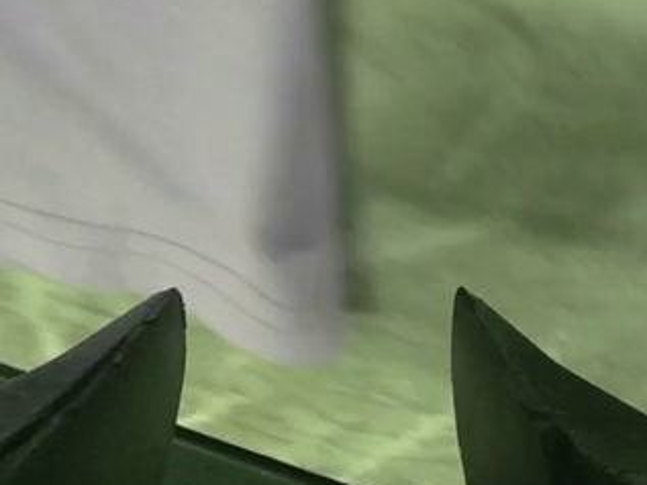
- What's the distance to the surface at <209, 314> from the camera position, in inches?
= 8.4
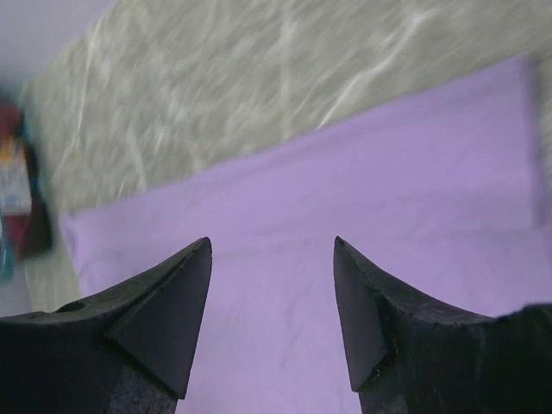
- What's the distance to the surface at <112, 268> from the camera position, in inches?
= 20.6
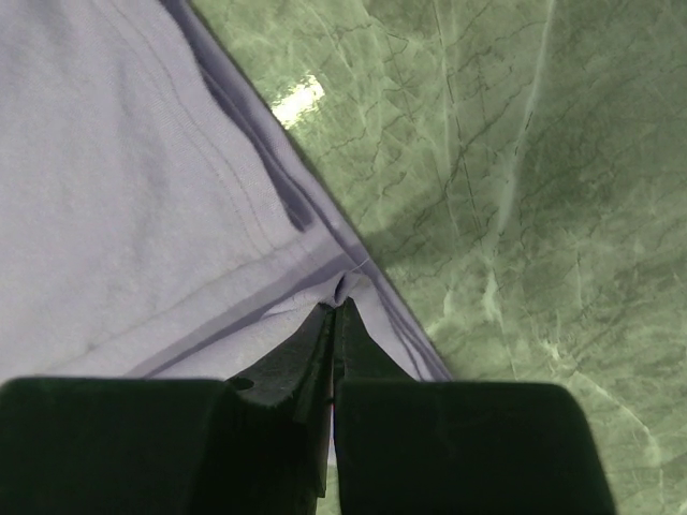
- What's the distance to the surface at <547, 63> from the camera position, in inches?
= 4.6
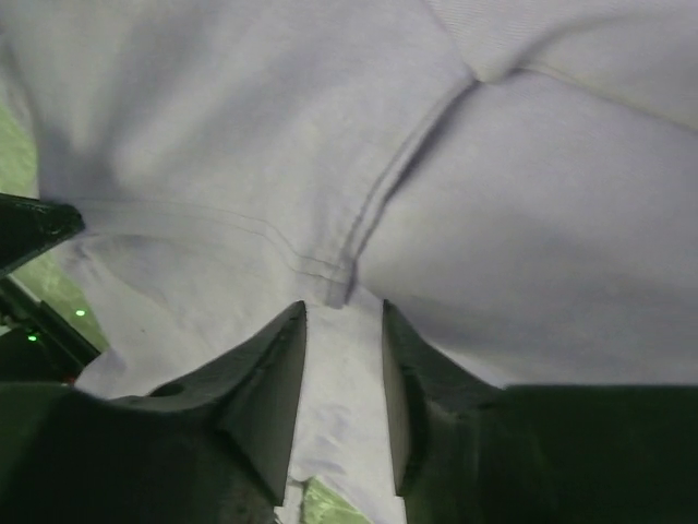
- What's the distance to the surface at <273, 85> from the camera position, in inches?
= 5.5
